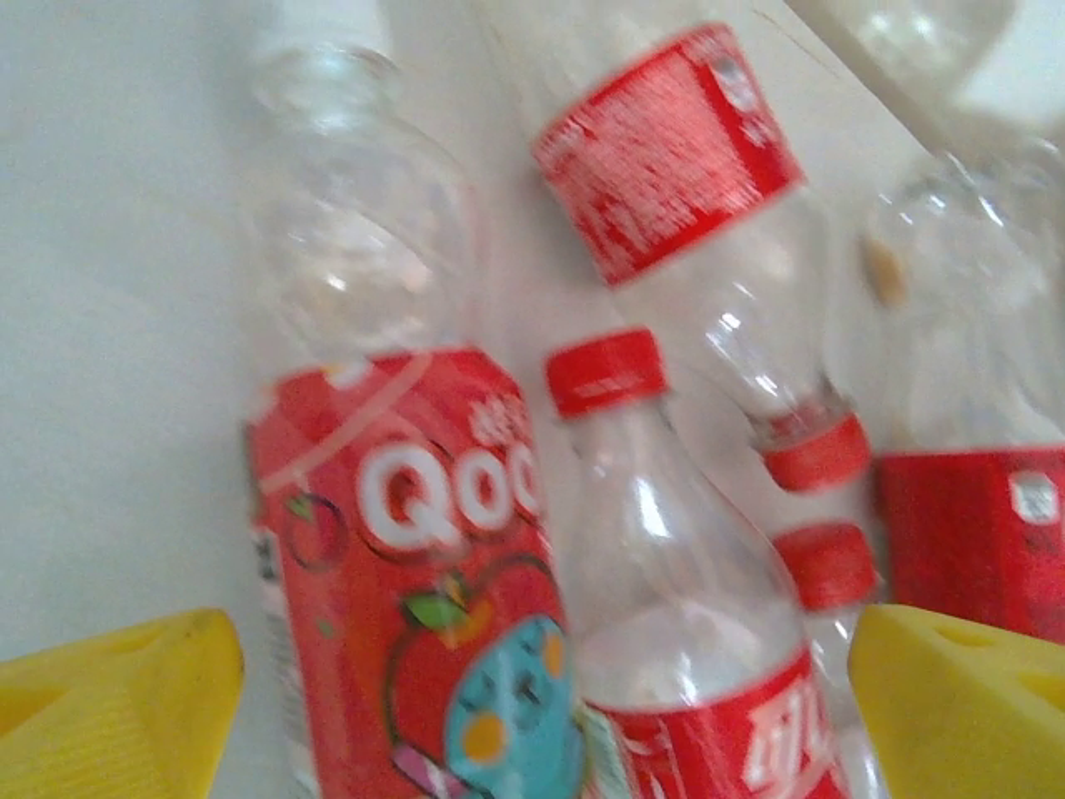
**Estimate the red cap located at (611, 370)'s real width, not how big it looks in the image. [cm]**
1.6 cm

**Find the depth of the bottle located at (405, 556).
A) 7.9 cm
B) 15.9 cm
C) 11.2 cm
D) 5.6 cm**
C

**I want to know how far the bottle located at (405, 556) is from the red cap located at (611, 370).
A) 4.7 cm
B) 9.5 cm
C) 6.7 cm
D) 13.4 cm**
C

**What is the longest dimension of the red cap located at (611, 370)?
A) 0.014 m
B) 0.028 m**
B

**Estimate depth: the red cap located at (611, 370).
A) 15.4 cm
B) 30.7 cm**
A

